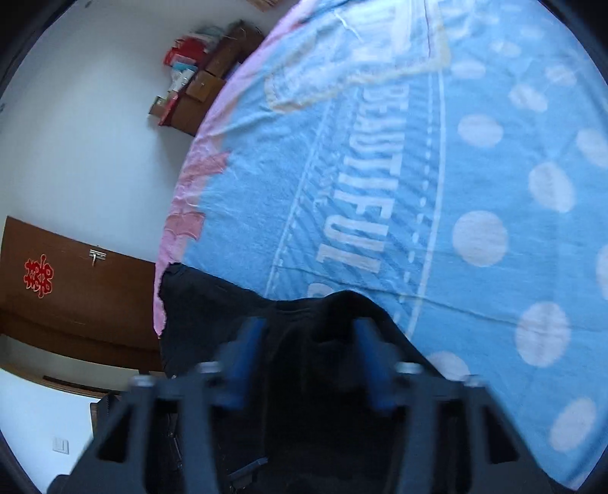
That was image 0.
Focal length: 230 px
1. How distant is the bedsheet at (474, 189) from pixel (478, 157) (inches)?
Around 1 in.
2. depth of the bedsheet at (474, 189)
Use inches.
Around 4 in.
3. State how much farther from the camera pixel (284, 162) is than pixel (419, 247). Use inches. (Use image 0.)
Around 4 in.
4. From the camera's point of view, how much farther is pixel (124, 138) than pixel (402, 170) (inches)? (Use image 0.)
Around 48 in.
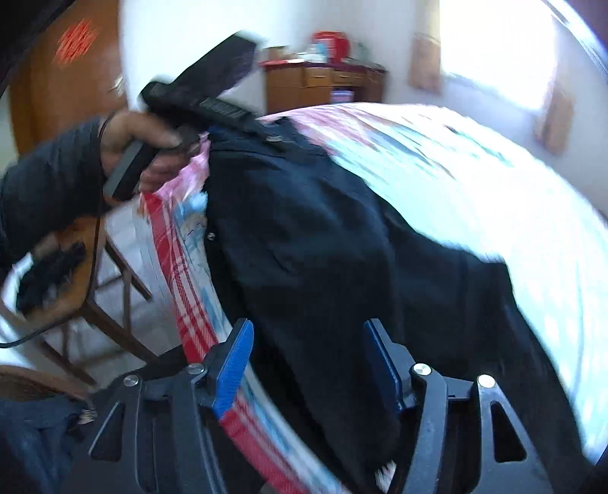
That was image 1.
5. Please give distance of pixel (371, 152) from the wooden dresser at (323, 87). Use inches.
Around 65 in.
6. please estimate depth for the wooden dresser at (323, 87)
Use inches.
Around 59 in.
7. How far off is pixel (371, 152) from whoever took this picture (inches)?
Around 15 in.
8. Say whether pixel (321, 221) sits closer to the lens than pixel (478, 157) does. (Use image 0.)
No.
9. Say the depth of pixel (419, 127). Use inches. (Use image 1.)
Around 20 in.
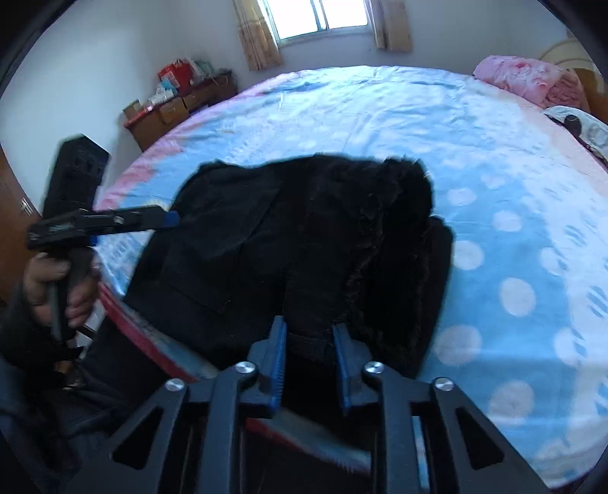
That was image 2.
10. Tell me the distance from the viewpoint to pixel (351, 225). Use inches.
Around 5 in.
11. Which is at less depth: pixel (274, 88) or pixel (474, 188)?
Pixel (474, 188).
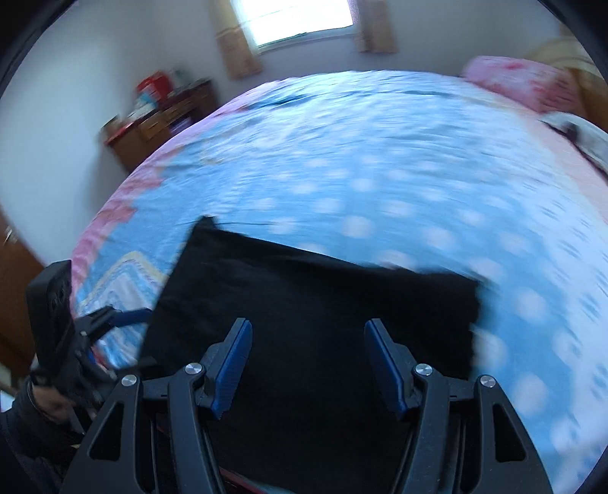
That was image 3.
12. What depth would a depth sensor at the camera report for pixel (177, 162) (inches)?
Around 21 in.
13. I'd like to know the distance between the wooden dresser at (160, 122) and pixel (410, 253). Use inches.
Around 86 in.
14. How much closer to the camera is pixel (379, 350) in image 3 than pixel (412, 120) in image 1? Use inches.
18 in.
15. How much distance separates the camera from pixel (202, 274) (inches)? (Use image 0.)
Around 10 in.
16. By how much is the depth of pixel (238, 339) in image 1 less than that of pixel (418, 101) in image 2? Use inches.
12 in.
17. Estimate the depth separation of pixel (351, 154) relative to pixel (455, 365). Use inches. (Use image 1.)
Around 9 in.
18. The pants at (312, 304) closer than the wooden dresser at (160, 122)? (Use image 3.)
Yes.
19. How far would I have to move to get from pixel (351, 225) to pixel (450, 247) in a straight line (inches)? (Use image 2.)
Around 3 in.
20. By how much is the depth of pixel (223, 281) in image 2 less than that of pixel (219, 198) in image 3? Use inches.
7 in.
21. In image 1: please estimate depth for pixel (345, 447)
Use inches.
Around 5 in.
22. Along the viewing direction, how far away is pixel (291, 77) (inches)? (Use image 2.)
Around 39 in.
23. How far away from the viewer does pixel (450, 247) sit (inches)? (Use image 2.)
Around 5 in.
